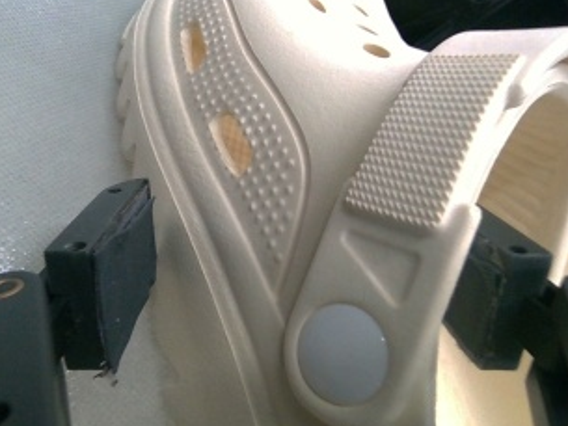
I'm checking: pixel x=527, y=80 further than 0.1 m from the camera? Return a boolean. false
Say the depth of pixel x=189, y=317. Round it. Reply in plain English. That's 0.10 m.
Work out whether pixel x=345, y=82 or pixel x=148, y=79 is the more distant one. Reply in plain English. I'd go with pixel x=148, y=79.
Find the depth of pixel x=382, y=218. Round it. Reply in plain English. Pixel x=382, y=218 sits about 0.07 m away.
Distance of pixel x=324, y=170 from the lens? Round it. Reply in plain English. 0.08 m, roughly.
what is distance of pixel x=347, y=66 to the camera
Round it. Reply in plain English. I'd estimate 0.09 m.
